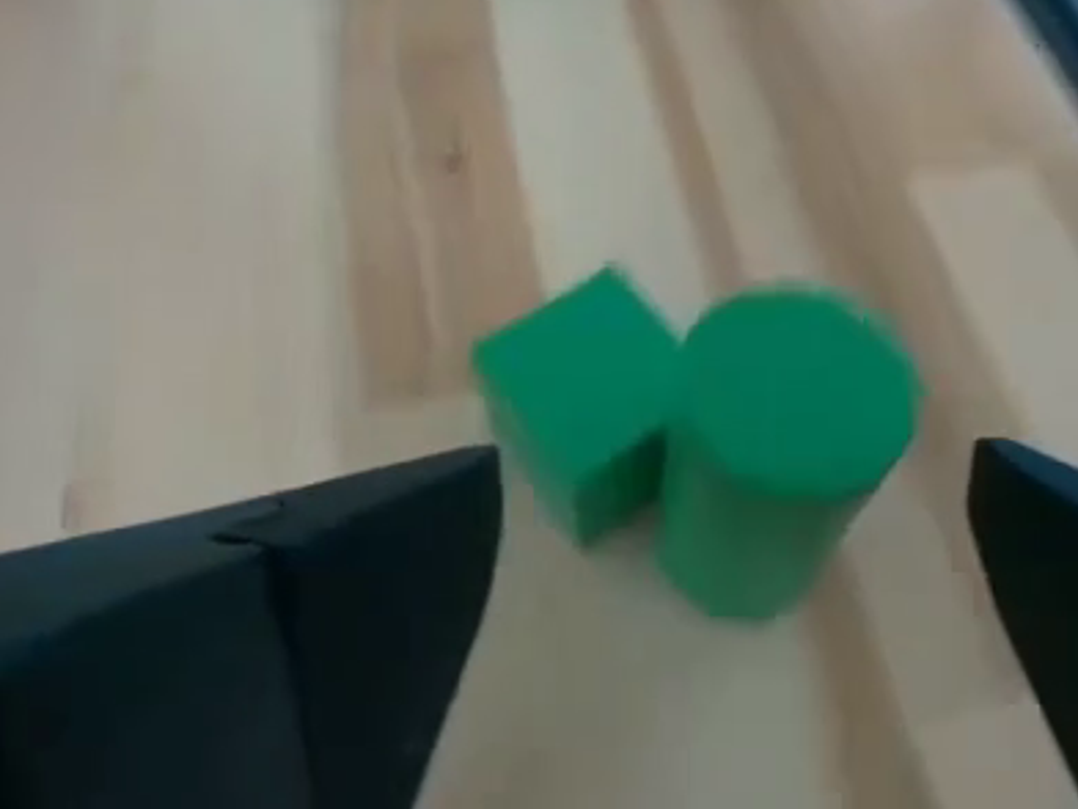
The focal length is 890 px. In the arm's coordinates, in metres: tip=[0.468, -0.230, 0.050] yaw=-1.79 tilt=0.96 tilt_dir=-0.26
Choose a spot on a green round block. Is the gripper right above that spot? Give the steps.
Green round block: pixel (798, 378)
Where the gripper would land: (734, 482)
Error right in the image: about 0.006 m
Error up in the image: about 0.009 m
Image right, in the arm's axes = (cos(yaw), sin(yaw)) = (cos(-1.79), sin(-1.79)) = (-0.217, -0.976)
Image up, in the arm's axes = (-sin(yaw), cos(yaw)) = (0.976, -0.217)
Move = error right * image right + error up * image up = 0.006 * (-0.217, -0.976) + 0.009 * (0.976, -0.217) = (0.007, -0.008) m
Target = tip + move = (0.468, -0.230) + (0.007, -0.008) = (0.475, -0.238) m
Distance to move = sqrt(0.007^2 + (-0.008)^2) = 0.011 m
Lined up (within 0.02 m)? 0.011 < 0.02, so yes
